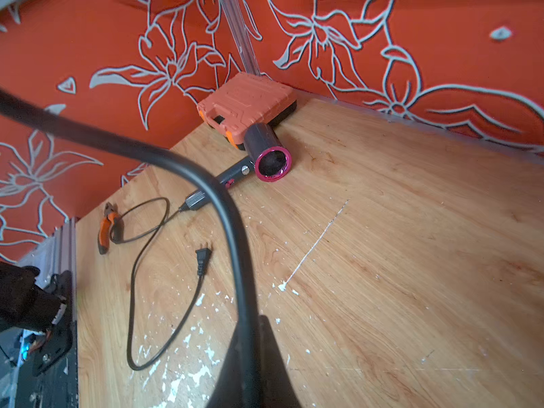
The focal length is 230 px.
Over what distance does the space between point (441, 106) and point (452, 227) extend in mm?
218

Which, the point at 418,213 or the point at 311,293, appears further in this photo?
the point at 418,213

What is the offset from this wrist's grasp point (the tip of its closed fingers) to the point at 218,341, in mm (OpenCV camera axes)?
(-71, 136, 232)

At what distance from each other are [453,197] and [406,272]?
13.0 centimetres

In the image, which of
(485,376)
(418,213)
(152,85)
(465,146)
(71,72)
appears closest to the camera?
(485,376)

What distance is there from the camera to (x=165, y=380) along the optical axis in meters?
0.318

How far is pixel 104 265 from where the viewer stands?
1.607 feet

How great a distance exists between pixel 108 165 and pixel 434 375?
2.702ft

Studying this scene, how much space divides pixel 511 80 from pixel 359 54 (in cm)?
23.9

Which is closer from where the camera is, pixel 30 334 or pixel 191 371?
pixel 191 371

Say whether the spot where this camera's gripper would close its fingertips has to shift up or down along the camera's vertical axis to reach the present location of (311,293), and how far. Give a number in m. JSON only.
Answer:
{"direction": "down", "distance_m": 0.068}

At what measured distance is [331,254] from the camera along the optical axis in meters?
0.353

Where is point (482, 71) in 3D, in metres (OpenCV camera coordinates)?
(0.301, -0.178, 0.351)

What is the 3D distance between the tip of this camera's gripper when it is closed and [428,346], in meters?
0.259

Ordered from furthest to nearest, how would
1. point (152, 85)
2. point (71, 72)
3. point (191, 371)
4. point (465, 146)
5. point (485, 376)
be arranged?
point (152, 85) > point (71, 72) > point (465, 146) > point (191, 371) > point (485, 376)

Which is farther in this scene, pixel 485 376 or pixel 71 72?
pixel 71 72

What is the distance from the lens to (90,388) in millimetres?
341

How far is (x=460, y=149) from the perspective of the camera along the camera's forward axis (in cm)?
39.0

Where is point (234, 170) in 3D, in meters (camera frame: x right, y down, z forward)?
(-0.081, -0.065, 0.470)

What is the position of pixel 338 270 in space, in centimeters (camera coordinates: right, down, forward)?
(9.3, 8.7, 33.6)

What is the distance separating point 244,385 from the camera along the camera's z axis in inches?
2.48

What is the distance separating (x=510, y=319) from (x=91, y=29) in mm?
873

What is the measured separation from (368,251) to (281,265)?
128 millimetres

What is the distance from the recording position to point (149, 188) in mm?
608

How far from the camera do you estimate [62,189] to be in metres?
0.608

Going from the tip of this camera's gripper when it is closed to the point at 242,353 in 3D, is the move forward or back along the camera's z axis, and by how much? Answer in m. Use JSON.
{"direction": "back", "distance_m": 0.028}

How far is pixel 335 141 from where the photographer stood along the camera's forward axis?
48.6 cm
